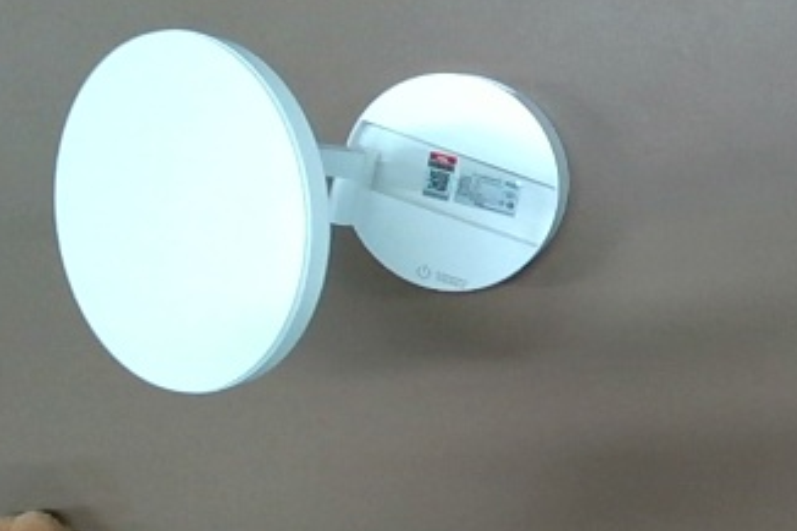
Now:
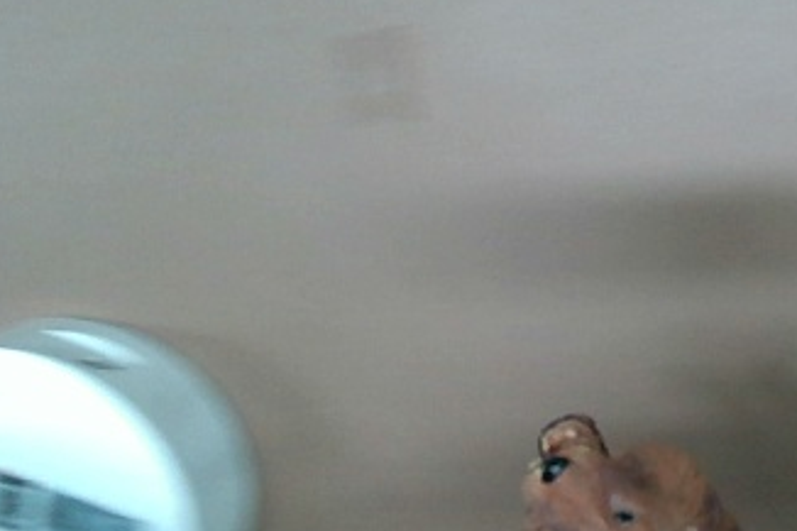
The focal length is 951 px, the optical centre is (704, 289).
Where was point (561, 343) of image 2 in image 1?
[758, 78]
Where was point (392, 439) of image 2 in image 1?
[655, 144]
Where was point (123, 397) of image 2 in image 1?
[516, 105]
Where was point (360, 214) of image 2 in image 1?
[640, 4]
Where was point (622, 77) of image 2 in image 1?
out of view
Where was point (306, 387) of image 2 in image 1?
[603, 114]
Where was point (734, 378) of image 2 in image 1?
out of view
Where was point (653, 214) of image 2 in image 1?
out of view
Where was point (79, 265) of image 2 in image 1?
[464, 44]
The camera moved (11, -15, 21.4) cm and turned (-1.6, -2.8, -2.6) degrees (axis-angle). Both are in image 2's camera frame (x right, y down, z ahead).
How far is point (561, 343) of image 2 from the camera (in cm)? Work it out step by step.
In image 1: (758, 78)
Lens distortion: small
Corrected for the turn = (758, 78) rotated by (1.6, 2.8, 2.6) degrees = (816, 53)
Parallax in y = 53 - 343 = -290 px
Pixels from centre = 53 - 289 = -236 px
Depth = (focal length × move down - pixels from centre × move ahead) / parallax = (951 × (-15) - (-236) × 21.4) / (-290) = (-14265 - (-5050.4)) / (-290) = -9214.6 / (-290) = 31.8 cm
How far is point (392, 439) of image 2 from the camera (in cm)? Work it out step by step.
In image 1: (655, 144)
Lens distortion: small
Corrected for the turn = (655, 144) rotated by (1.6, 2.8, 2.6) degrees = (709, 116)
Parallax in y = 116 - 439 = -323 px
Pixels from centre = 116 - 289 = -173 px
Depth = (focal length × move down - pixels from centre × move ahead) / parallax = (951 × (-15) - (-173) × 21.4) / (-323) = (-14265 - (-3702.2)) / (-323) = -10562.8 / (-323) = 32.7 cm
